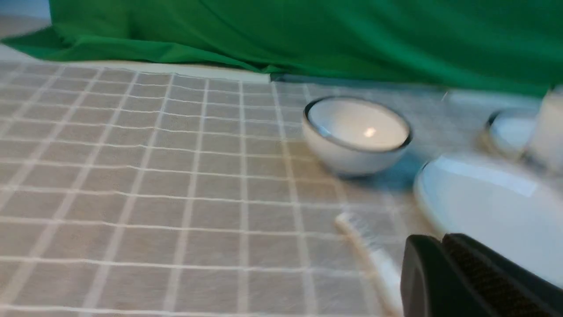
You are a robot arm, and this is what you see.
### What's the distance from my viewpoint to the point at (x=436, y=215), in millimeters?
381 mm.

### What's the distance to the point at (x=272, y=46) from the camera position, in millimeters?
613 mm.

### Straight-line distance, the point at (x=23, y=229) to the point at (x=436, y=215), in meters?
0.346 m.

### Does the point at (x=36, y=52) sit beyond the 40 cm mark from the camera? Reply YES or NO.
YES.

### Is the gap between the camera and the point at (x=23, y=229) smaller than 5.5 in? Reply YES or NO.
NO.

